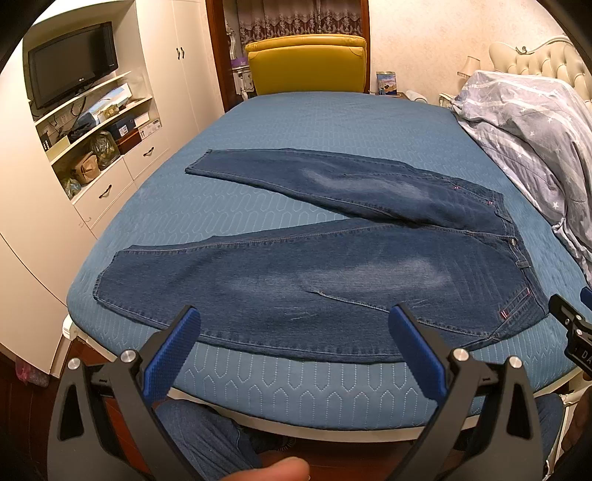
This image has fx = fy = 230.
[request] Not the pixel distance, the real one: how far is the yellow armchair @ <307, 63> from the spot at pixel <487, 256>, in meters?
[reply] ~1.627 meters
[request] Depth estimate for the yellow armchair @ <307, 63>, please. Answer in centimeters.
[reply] I'd estimate 125.4 centimeters.
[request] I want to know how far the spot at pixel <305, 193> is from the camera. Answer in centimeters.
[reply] 50.4 centimeters, roughly.
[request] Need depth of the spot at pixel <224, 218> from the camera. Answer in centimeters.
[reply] Estimated at 48.4 centimeters.
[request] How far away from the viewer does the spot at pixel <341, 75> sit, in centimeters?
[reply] 132.1 centimeters or so.
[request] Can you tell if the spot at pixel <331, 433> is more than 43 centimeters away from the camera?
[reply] No.
